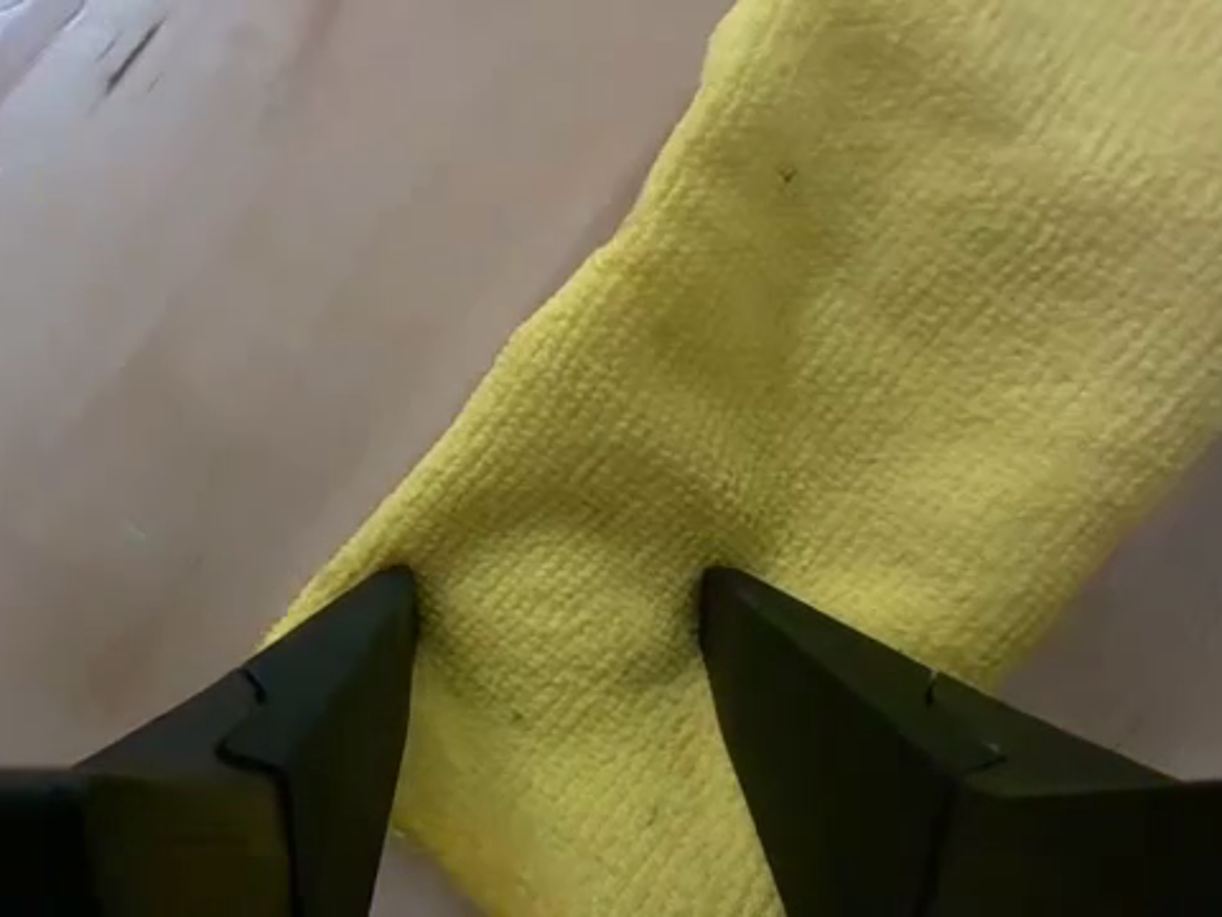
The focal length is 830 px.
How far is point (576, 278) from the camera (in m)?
0.11
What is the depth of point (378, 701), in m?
0.08
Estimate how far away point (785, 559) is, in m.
0.11
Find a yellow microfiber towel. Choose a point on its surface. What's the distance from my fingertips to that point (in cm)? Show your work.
Where the fingertips would meet: pixel (573, 610), depth ≈ 11.0 cm
Yellow microfiber towel: pixel (930, 314), depth ≈ 11.0 cm
Forward = object depth − fingertip depth = 11.0 − 11.0 = 0.0 cm
Right of the fingertips ≈ 4.8 cm
Down from the fingertips ≈ -3.9 cm
Distance = √(forward² + right² + down²) = √(0.0² + 4.8² + (-3.9)²) = 6.2 cm
